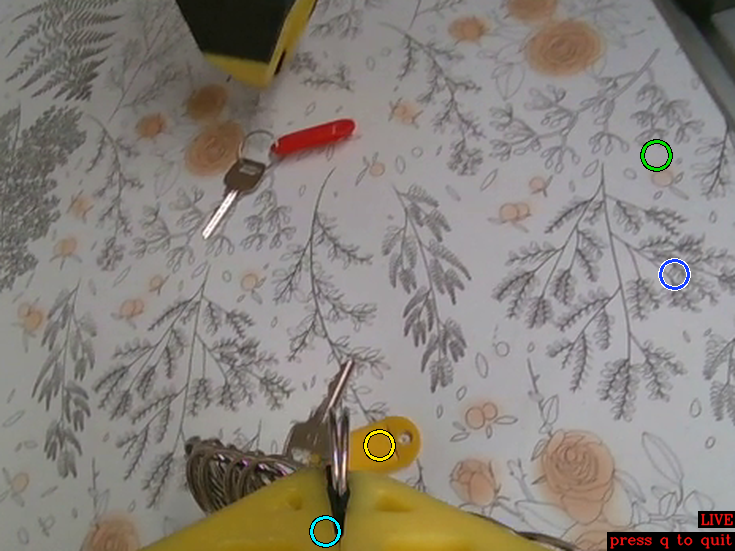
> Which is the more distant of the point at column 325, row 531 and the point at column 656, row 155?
The point at column 656, row 155
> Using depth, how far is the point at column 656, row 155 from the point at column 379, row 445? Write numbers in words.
Seven inches
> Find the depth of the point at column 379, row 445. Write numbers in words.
Ten inches
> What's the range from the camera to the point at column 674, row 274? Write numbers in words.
Eleven inches
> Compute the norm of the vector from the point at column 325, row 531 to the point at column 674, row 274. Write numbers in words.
Nine inches
